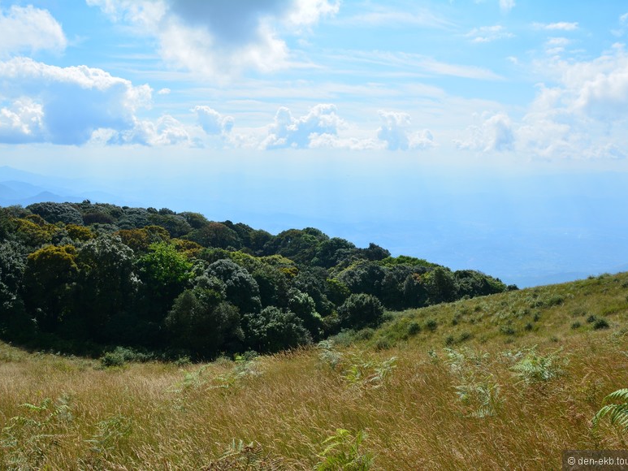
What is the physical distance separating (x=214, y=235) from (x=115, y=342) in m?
45.4

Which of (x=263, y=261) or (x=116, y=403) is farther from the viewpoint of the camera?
(x=263, y=261)

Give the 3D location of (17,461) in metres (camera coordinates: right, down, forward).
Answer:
(-2.79, 2.13, 3.83)

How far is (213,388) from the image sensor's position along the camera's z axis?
6550 mm

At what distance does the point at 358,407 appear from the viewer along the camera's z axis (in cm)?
422

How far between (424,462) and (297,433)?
1273mm

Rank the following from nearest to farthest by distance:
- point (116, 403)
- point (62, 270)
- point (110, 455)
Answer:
1. point (110, 455)
2. point (116, 403)
3. point (62, 270)

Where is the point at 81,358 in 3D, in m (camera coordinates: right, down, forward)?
(-12.28, 6.51, 21.51)

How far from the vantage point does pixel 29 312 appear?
27031mm

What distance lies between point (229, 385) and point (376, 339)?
1851 cm

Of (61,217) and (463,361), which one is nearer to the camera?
(463,361)

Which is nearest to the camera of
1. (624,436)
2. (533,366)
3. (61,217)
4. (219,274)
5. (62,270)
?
(624,436)

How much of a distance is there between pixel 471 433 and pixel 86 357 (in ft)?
77.3

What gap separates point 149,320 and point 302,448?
28.2 meters

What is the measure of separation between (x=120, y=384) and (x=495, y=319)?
19746mm

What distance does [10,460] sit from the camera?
3899mm

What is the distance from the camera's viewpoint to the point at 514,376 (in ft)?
15.0

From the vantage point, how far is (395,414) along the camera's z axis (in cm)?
395

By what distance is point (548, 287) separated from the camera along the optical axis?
81.7 feet

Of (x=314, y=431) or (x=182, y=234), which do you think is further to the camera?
(x=182, y=234)

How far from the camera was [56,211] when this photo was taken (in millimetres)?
61919

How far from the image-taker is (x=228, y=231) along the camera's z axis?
73.8m

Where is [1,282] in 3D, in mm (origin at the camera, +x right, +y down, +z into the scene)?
(-20324, 3045, 26477)
